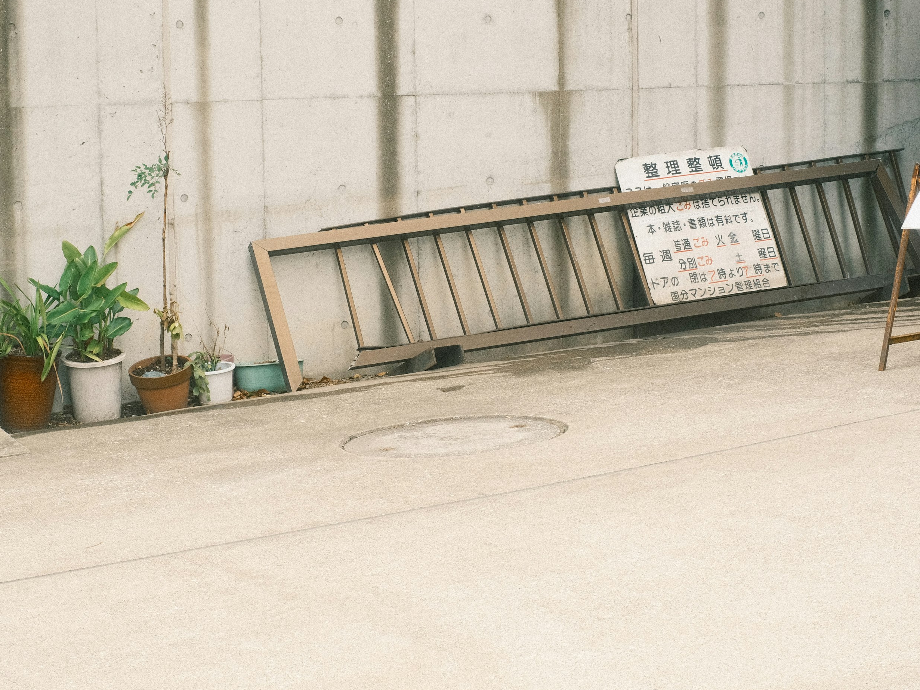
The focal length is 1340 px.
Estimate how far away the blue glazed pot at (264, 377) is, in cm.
740.2
